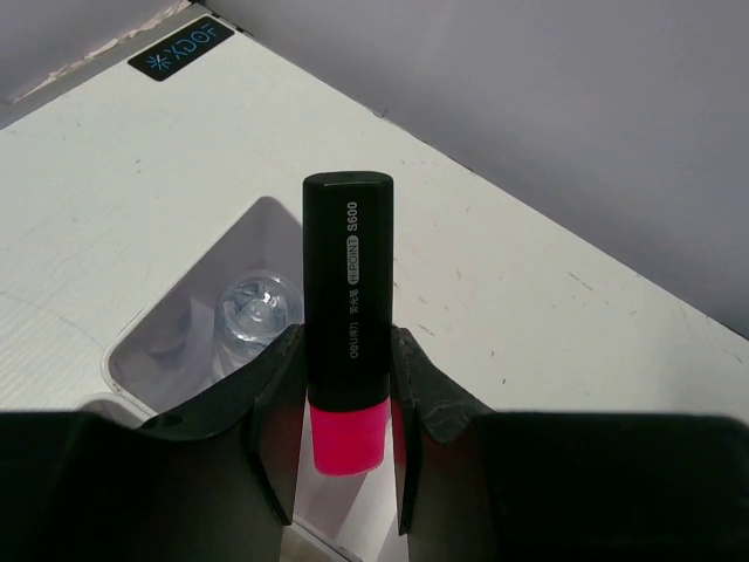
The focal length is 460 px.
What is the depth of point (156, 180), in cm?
33.6
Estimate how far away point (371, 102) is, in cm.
49.7
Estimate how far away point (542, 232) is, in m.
0.436
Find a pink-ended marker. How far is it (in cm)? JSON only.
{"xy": [346, 219], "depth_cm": 11.9}
